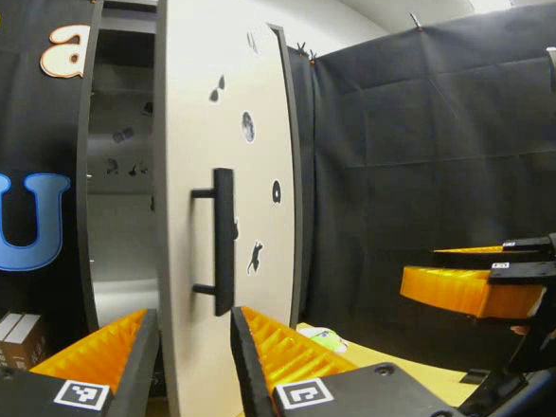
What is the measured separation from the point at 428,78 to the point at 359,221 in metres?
0.69

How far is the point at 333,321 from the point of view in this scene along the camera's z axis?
1.19 meters

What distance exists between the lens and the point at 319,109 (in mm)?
1339

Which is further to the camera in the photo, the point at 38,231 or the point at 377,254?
the point at 377,254

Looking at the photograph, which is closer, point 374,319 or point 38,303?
point 38,303

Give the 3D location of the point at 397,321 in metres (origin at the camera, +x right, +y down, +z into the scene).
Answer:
(0.488, 0.497, 1.044)

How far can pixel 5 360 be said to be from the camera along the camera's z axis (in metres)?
0.35

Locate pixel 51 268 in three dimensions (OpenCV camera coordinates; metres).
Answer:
(-0.647, 0.235, 0.704)

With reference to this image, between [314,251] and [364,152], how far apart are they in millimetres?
504

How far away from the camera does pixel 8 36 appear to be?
1.702ft

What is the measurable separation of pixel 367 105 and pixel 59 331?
58.35 inches

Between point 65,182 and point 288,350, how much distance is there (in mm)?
887

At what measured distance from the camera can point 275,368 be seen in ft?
0.31

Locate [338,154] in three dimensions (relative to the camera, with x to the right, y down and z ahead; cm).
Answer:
(26.6, -25.2, 126.4)

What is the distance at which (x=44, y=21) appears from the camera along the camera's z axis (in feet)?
1.98

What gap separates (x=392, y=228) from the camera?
109.1 centimetres

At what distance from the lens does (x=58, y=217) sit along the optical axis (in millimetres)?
715

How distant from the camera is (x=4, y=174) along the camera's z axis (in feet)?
1.93

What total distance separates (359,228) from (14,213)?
47.01 inches

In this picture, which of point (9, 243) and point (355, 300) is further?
point (355, 300)

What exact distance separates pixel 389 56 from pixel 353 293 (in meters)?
1.09
